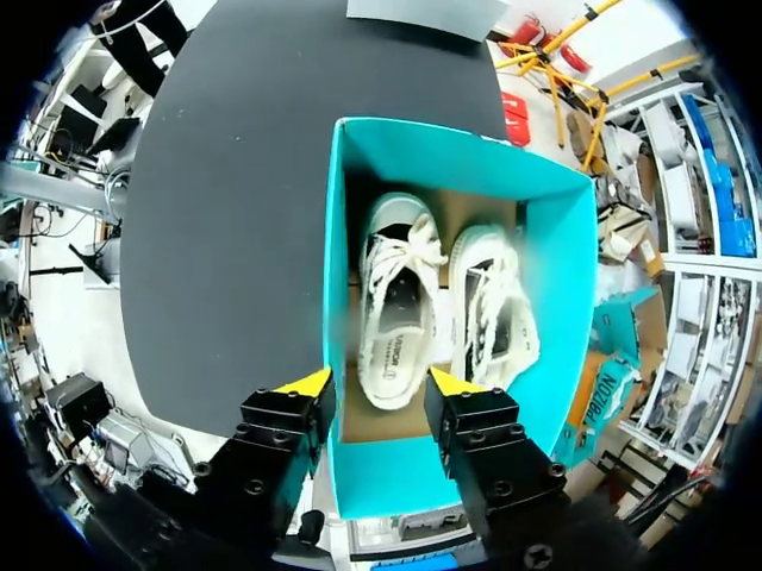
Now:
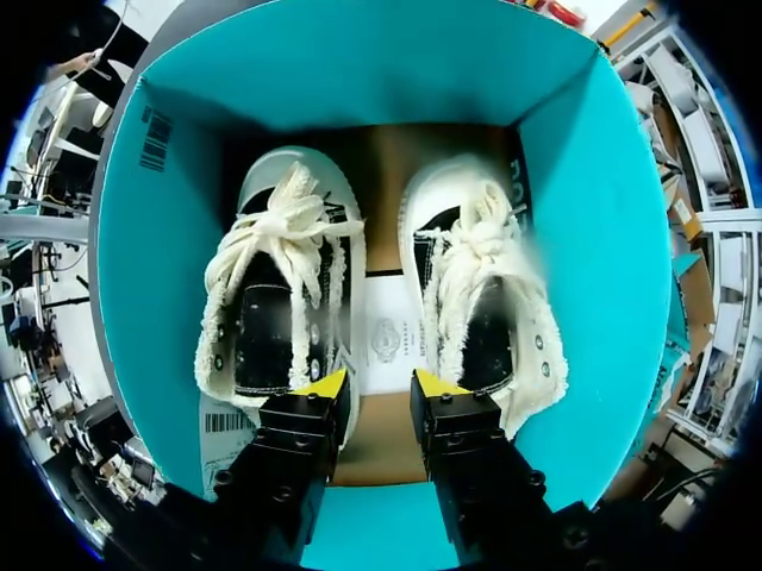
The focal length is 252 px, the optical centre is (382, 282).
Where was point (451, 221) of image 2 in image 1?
[488, 265]
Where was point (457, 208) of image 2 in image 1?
[492, 259]
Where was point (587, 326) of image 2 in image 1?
[549, 326]
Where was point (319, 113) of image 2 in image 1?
[421, 177]
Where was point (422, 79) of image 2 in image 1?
[489, 178]
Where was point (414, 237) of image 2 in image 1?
[467, 271]
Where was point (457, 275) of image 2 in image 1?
[492, 298]
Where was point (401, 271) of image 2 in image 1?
[448, 287]
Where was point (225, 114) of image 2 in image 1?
[366, 161]
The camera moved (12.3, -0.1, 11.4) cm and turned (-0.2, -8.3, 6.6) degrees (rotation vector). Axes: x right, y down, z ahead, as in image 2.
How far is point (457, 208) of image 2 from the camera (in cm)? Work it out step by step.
In image 1: (492, 259)
Lens distortion: too large to triangulate
Depth by eye: about 15.3 cm
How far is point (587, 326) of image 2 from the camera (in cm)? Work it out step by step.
In image 1: (549, 326)
Lens distortion: too large to triangulate
Depth by eye: about 12.6 cm
